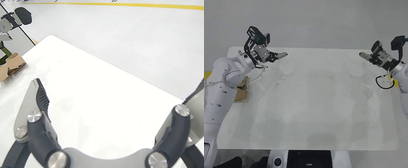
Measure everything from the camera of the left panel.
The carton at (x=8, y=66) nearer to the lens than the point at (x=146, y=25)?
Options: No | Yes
Yes
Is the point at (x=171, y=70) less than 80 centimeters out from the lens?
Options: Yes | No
No
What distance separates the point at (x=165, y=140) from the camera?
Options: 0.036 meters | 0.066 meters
0.066 meters
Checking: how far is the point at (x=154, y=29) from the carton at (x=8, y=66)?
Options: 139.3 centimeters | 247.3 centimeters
139.3 centimeters
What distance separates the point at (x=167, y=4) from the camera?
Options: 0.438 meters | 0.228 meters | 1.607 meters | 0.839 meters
1.607 meters
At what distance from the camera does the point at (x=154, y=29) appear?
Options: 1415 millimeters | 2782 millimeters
1415 millimeters
